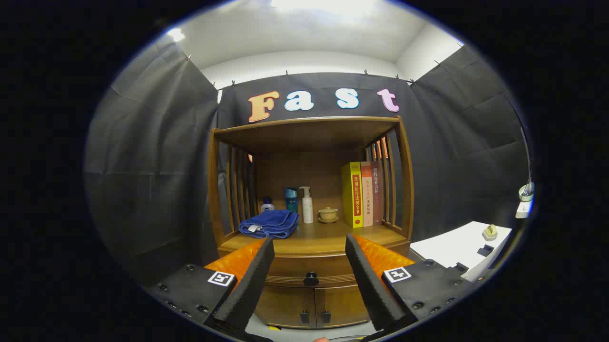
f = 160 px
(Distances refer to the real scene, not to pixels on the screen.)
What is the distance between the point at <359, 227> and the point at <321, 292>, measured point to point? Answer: 323mm
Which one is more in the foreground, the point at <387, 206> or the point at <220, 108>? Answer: the point at <387, 206>
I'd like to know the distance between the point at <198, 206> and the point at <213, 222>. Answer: 661mm
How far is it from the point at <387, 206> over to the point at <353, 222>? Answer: 150mm
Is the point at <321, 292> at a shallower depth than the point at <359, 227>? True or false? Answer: true
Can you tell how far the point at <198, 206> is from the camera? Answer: 855mm
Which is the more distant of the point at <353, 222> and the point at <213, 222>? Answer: the point at <353, 222>
